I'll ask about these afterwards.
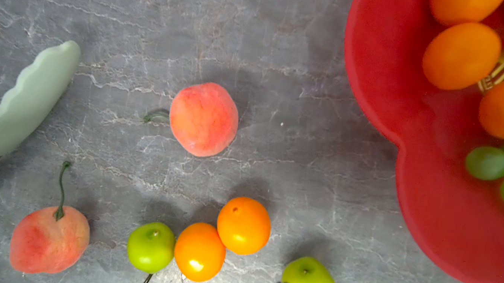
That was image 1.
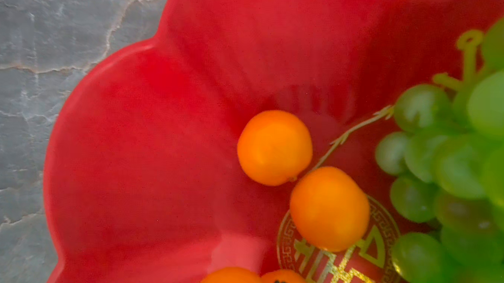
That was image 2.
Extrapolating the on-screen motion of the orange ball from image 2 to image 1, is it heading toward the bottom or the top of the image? the bottom
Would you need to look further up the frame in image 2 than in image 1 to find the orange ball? yes
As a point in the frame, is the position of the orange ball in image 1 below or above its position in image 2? below
